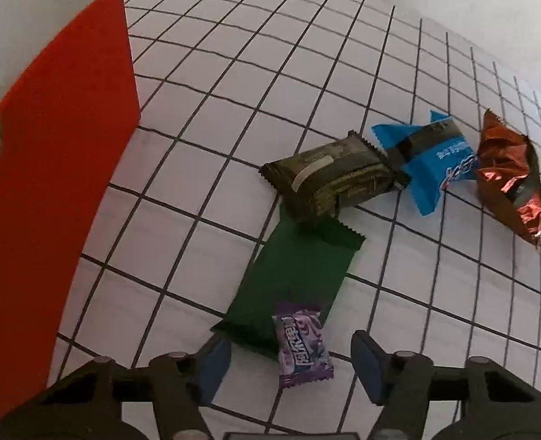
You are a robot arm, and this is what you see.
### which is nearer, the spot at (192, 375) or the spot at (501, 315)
spot at (192, 375)

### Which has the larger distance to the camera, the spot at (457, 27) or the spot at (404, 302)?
spot at (457, 27)

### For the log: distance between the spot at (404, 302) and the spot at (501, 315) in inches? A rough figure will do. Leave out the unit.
3

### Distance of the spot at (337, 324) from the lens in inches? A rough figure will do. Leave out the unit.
7

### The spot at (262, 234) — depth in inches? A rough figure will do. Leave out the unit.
8

